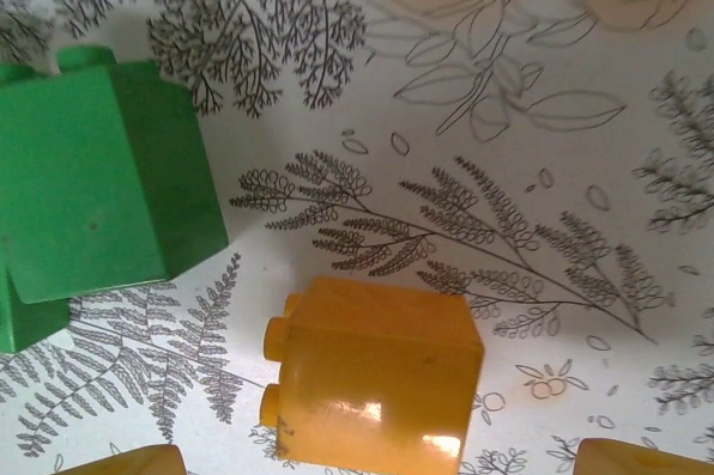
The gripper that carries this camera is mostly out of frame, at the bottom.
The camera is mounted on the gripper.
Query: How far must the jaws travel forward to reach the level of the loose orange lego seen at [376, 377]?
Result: The approach depth from the fingertips to the loose orange lego seen at [376, 377] is about 0.2 inches.
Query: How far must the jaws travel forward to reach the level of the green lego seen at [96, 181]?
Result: The approach depth from the fingertips to the green lego seen at [96, 181] is about 0.5 inches.
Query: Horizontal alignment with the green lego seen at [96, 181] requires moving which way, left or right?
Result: With the gripper as reference, the green lego seen at [96, 181] sits to the left.
